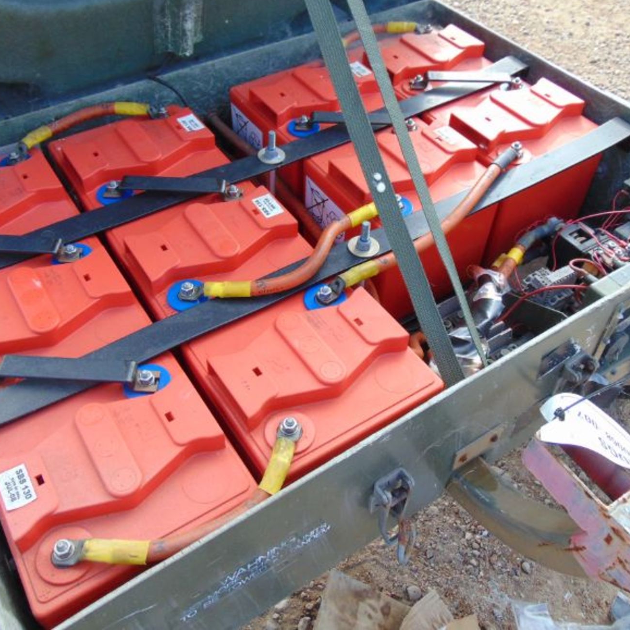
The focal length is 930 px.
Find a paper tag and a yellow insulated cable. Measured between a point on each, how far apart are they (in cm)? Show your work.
Paper tag: at (601, 436), depth ≈ 78.0 cm
Yellow insulated cable: at (181, 540), depth ≈ 73.7 cm
Offset in the image plane ≈ 35.5 cm
Depth offset = 78.0 − 73.7 = 4.3 cm
Distance = √(offset in the image plane² + depth offset²) = √(35.5² + 4.3²) = 35.8 cm
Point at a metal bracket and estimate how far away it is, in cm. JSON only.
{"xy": [78, 370], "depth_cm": 83.4}
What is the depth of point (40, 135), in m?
1.09
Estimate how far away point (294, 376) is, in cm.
84.3
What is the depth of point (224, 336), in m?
0.89
